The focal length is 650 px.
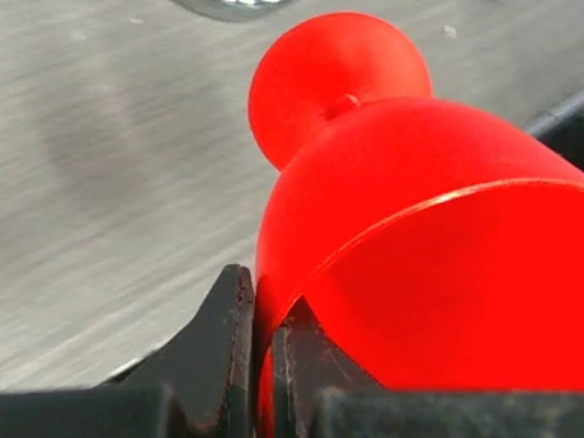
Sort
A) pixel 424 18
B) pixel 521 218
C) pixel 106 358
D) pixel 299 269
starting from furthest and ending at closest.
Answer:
1. pixel 424 18
2. pixel 106 358
3. pixel 521 218
4. pixel 299 269

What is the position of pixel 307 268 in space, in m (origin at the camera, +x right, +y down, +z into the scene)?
(0.002, 0.008, 0.108)

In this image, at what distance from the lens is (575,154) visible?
54.8 cm

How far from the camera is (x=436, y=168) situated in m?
0.11

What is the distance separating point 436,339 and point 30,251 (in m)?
0.24

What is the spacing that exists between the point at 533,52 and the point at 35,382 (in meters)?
0.46

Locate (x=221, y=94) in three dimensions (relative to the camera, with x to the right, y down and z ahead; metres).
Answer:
(-0.043, -0.075, 0.392)

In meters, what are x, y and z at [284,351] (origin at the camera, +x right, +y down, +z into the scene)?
(-0.001, 0.020, 0.097)

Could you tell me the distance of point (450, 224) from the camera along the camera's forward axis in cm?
16.5

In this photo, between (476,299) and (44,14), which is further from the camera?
(44,14)

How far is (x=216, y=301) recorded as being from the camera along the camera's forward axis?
127 mm

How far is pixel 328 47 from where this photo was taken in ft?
0.60

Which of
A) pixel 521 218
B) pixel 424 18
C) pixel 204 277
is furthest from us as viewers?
pixel 424 18

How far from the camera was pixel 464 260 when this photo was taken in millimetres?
164

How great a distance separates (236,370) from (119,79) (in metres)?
0.29

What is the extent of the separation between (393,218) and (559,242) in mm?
62

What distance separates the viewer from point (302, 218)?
0.12 metres

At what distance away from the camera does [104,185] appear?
1.159 ft

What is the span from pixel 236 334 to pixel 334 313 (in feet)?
0.21

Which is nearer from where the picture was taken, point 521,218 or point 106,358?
point 521,218

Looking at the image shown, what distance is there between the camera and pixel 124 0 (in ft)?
1.17

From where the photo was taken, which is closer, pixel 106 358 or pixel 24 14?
pixel 24 14

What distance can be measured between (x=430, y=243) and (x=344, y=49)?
0.06m
